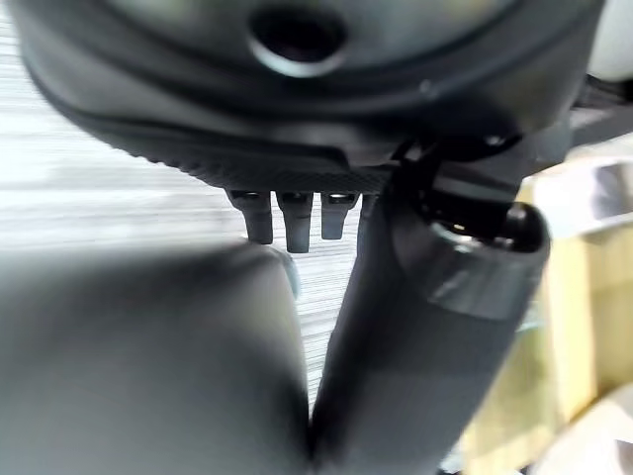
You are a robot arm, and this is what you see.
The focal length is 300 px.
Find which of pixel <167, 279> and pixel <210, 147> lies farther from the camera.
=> Pixel <167, 279>.
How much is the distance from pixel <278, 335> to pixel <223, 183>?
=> 5.3 centimetres.
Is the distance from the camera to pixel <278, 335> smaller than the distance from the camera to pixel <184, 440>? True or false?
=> False.
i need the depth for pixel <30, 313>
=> 7.6 centimetres.
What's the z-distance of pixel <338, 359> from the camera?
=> 7.5 centimetres.
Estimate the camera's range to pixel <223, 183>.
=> 8.4 centimetres.
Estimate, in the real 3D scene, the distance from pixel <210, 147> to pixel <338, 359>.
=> 5.6 centimetres.
